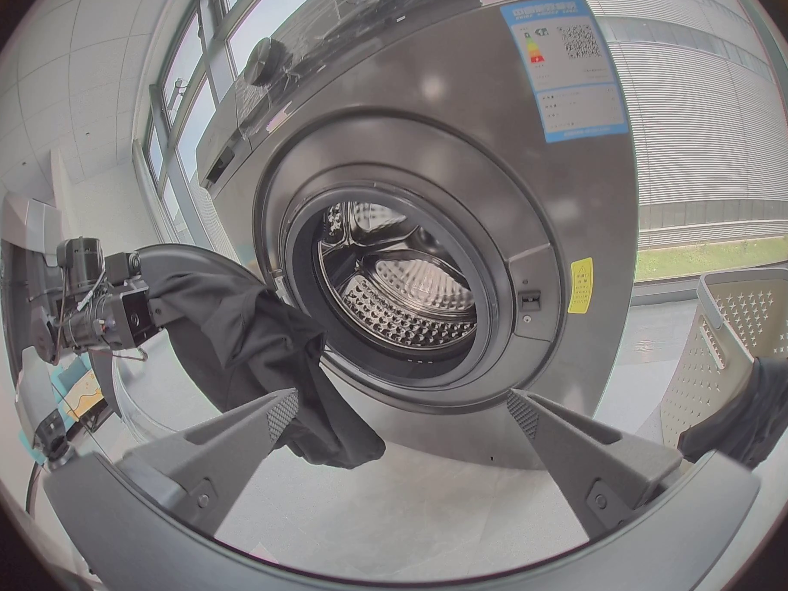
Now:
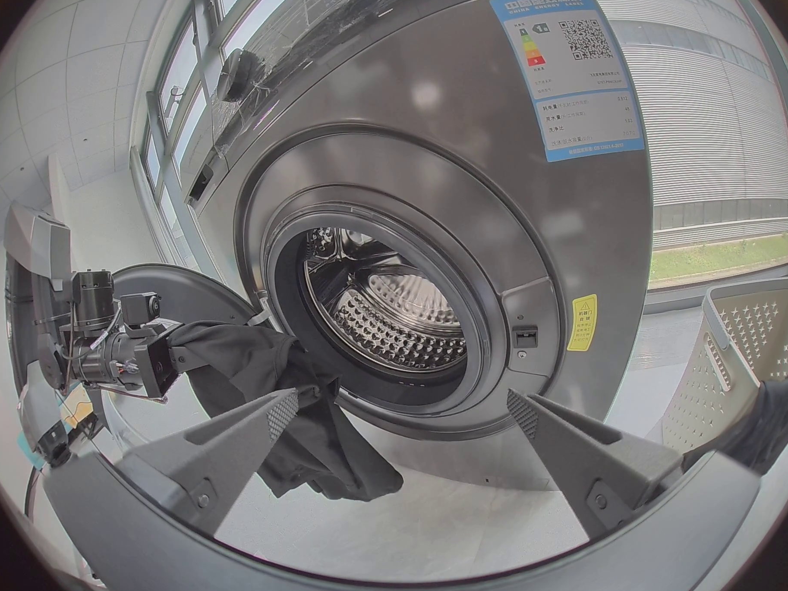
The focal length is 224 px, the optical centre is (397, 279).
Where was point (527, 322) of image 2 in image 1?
[531, 286]
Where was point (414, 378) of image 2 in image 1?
[422, 355]
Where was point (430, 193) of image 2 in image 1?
[444, 168]
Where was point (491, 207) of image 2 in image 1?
[498, 181]
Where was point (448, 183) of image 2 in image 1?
[460, 159]
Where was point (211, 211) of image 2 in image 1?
[229, 193]
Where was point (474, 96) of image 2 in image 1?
[484, 87]
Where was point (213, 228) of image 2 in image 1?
[229, 210]
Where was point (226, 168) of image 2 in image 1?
[248, 150]
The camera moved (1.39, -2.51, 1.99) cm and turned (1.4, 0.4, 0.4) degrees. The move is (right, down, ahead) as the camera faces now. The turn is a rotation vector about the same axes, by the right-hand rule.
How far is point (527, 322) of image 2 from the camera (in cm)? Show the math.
Match in image 1: (531, 286)
Lens distortion: too large to triangulate
Estimated depth ≈ 17.0 cm
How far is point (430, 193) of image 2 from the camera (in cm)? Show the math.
Match in image 1: (444, 168)
Lens distortion: too large to triangulate
Estimated depth ≈ 15.6 cm
